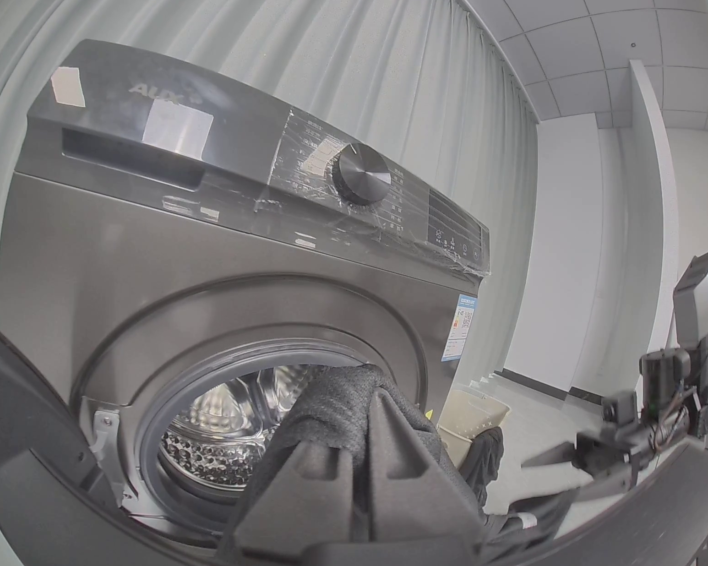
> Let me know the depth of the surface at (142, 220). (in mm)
130
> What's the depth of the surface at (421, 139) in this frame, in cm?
96.3
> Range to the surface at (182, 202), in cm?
14.2
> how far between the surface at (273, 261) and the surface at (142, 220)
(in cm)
10.5
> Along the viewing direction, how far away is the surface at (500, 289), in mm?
1669
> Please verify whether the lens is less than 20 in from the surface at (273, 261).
yes
